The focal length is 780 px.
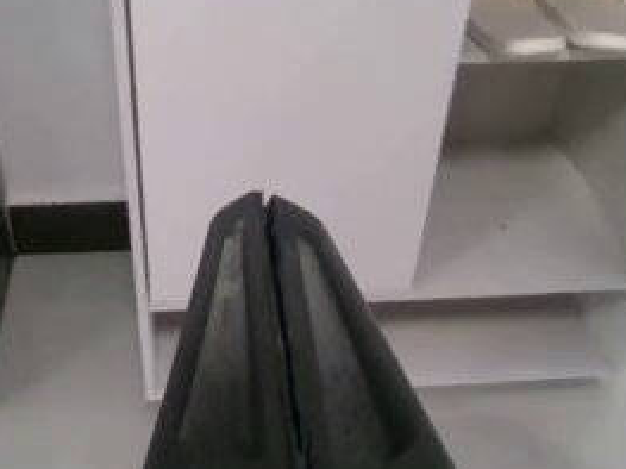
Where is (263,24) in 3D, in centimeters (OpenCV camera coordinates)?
(-4.2, -16.4, 61.3)

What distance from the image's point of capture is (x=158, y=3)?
23.76 inches

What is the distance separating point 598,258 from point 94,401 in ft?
1.82

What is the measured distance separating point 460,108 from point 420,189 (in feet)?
1.00

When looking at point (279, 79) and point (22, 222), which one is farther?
point (22, 222)

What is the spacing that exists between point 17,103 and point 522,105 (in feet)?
2.03

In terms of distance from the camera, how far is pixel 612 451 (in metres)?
0.85

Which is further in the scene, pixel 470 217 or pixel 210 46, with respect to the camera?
pixel 470 217

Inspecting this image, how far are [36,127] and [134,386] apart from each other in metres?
0.34

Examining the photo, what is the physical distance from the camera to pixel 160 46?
62.7cm

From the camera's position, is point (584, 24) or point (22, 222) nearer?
point (584, 24)

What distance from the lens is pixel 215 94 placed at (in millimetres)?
650

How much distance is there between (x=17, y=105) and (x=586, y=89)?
2.192 ft

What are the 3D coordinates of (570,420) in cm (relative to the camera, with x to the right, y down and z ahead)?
(27.3, 20.2, 87.9)

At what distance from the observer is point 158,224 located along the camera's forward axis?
73.2 cm

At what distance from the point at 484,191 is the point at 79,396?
515 mm

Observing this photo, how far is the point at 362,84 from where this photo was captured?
653 millimetres

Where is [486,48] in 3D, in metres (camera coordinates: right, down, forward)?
(0.149, -0.164, 0.719)

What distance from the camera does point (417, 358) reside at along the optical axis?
0.88 meters

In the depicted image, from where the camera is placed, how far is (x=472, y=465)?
81.0 cm

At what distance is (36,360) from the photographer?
2.792 ft
